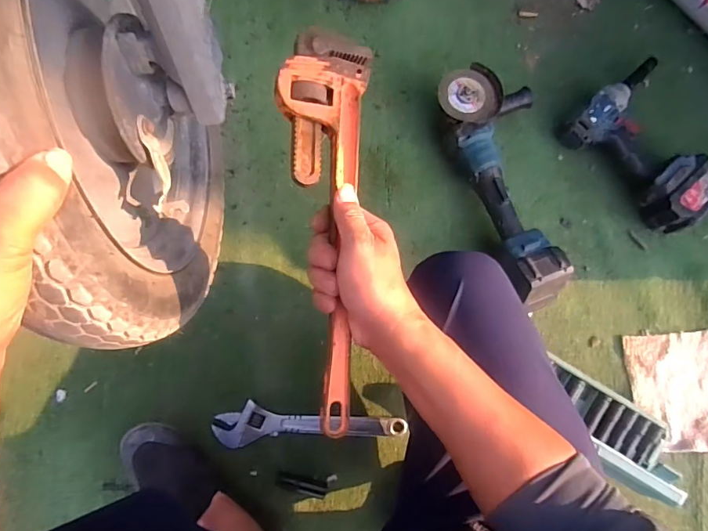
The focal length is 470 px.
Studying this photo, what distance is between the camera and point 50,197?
25.0 centimetres

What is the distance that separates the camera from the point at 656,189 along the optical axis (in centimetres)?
76.9

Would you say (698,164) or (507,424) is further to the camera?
(698,164)

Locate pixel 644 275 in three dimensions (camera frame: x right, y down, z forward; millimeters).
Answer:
(496, 18, 815)

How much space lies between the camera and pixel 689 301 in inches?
31.92

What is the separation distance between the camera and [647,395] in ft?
2.555

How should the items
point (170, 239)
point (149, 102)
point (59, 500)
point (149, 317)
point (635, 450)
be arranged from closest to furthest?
point (149, 317), point (149, 102), point (170, 239), point (59, 500), point (635, 450)

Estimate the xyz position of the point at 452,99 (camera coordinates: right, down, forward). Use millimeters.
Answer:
(151, -254, 742)

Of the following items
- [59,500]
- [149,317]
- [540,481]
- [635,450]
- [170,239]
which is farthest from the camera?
[635,450]

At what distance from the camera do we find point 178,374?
708 mm

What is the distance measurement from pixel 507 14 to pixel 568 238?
423mm

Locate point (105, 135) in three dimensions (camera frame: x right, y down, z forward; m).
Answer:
(-0.222, -0.115, 0.427)

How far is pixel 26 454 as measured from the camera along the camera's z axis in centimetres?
67.0

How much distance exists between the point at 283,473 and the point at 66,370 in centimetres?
36.0

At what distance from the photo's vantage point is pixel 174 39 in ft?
1.214

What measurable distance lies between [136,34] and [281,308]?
1.449 feet

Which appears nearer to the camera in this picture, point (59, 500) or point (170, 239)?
point (170, 239)

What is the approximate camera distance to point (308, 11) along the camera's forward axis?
0.819 m

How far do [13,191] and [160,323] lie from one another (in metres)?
0.188

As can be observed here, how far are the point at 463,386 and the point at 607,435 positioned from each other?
1.739ft

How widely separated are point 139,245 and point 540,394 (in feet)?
1.429

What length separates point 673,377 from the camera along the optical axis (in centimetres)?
78.3

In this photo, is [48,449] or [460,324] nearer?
[460,324]
